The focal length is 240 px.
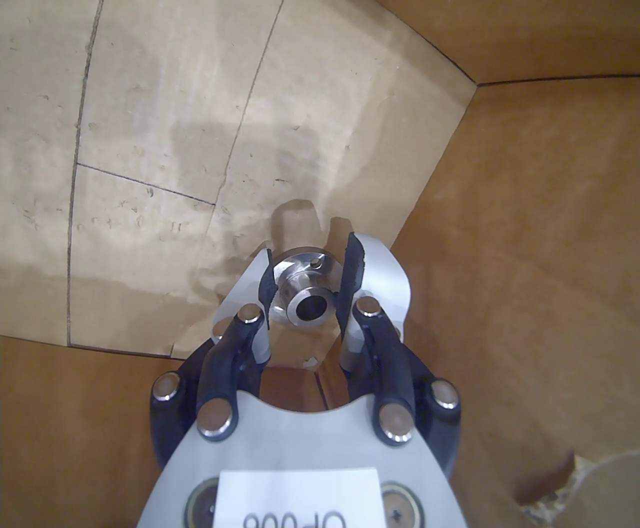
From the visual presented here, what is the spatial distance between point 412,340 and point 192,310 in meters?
0.13

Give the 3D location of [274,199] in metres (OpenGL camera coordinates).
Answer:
(-0.019, 0.031, -0.130)

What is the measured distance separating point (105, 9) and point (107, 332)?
16.1 centimetres

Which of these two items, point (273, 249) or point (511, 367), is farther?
point (273, 249)

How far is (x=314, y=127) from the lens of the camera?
0.12 m

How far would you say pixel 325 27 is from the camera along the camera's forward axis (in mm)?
99

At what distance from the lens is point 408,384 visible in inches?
2.58

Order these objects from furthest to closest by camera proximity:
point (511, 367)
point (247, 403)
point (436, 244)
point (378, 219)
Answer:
1. point (378, 219)
2. point (436, 244)
3. point (511, 367)
4. point (247, 403)

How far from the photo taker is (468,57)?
10.3cm

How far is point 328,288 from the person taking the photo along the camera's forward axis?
126 mm

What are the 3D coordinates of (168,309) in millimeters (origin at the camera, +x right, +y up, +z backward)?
(-86, -32, -146)

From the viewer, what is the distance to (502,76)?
10.4 cm

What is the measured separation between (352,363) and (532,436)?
0.07m

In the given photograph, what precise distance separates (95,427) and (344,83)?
21.1 cm

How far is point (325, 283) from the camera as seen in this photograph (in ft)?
0.42

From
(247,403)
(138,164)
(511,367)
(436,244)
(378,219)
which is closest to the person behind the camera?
(247,403)

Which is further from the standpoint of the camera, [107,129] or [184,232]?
[184,232]

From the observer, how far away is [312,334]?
18.4 centimetres

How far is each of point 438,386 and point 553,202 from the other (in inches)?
3.22

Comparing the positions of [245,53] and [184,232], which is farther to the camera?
[184,232]

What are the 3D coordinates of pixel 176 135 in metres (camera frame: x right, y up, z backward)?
(-0.059, 0.055, -0.106)

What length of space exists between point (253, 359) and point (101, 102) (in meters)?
0.12

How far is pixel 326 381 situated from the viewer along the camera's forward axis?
18.8 centimetres
